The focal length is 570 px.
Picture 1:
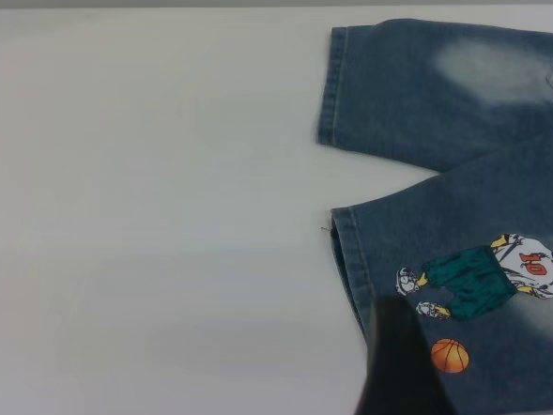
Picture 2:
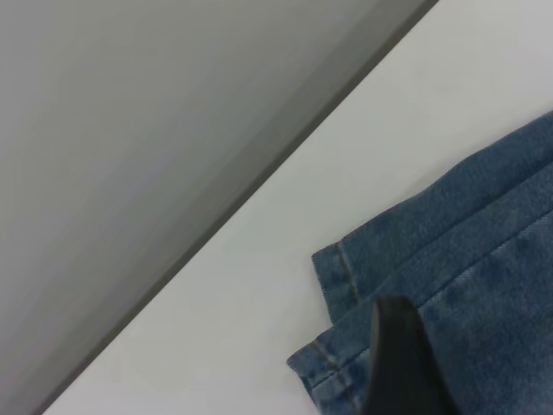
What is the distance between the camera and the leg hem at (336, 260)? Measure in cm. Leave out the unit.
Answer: 29.8
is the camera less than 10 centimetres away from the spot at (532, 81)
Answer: No.
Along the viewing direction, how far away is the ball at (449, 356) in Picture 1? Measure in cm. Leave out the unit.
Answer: 44.0
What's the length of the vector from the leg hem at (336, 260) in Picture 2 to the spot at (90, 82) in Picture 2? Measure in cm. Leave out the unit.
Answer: 17.4
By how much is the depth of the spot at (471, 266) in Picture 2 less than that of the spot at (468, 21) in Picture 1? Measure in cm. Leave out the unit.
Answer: 43.7
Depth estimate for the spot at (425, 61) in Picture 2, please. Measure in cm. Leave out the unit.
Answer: 31.1
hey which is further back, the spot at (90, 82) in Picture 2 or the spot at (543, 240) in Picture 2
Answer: spot at (90, 82) in Picture 2
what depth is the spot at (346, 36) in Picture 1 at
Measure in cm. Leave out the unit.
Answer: 67.0
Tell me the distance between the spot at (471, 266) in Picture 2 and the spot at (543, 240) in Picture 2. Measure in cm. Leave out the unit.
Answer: 3.3
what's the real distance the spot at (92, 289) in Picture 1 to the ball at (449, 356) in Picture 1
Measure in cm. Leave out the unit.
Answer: 29.3
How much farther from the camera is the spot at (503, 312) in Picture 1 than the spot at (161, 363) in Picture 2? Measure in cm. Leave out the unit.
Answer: 12.6
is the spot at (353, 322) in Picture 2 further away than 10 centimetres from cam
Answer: Yes.
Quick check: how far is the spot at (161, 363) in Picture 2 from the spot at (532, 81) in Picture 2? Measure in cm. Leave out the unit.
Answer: 24.8
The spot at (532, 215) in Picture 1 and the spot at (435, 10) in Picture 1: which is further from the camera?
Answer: spot at (435, 10) in Picture 1
